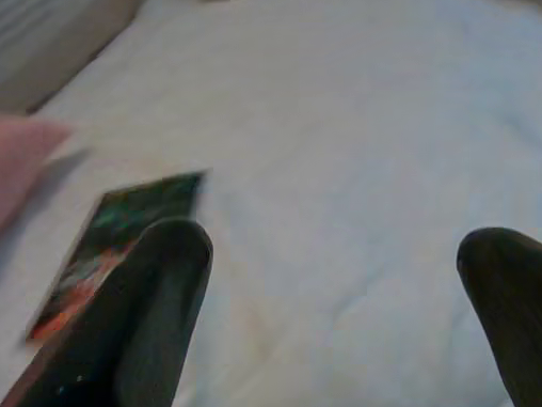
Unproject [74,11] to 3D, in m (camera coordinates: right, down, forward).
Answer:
(-0.431, -0.422, 0.991)

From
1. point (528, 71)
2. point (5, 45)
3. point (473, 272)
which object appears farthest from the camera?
point (5, 45)

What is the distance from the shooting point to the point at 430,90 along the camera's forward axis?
1.625 feet

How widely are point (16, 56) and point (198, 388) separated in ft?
2.595

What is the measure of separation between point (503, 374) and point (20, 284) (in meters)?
0.484

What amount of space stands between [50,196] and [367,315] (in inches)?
17.83

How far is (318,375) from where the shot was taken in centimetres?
30.5

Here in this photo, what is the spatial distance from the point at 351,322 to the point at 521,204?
0.166m

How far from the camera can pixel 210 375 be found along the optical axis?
330 millimetres

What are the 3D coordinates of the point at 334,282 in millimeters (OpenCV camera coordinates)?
(50, 63, 343)

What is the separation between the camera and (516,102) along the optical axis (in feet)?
1.400

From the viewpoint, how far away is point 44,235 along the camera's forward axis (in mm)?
513

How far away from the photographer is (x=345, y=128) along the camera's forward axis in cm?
49.3

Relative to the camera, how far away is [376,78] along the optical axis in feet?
1.825

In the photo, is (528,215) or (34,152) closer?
(528,215)

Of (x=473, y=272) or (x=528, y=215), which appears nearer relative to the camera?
(x=473, y=272)

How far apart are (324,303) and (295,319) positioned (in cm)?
2.6

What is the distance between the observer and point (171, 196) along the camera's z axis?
1.587ft

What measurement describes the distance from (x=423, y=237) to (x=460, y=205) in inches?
1.77

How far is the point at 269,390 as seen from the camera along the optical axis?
12.29 inches

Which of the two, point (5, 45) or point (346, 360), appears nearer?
point (346, 360)

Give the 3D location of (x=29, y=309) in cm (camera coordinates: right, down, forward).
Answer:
(-22.9, 10.0, 42.6)

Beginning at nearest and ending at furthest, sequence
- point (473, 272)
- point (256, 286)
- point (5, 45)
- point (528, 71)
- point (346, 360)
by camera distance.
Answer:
point (473, 272) < point (346, 360) < point (256, 286) < point (528, 71) < point (5, 45)
